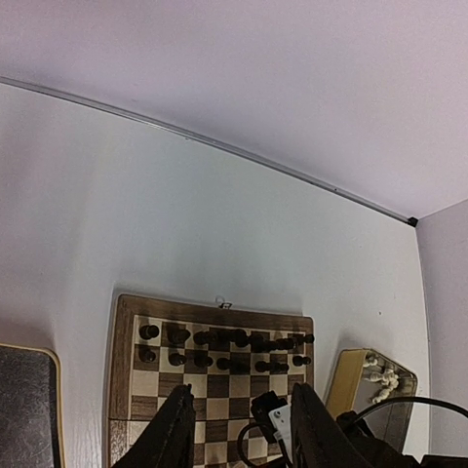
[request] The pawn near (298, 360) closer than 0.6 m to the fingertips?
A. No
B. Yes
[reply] B
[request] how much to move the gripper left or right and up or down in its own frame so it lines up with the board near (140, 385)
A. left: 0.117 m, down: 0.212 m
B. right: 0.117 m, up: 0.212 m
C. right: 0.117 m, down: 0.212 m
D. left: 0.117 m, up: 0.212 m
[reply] A
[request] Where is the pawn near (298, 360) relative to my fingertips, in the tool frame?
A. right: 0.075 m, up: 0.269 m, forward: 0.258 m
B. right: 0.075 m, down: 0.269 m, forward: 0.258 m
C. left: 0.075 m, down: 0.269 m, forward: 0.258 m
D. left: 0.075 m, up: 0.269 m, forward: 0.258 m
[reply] B
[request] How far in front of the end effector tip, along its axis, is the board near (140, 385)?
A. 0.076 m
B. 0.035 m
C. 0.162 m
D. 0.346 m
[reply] C
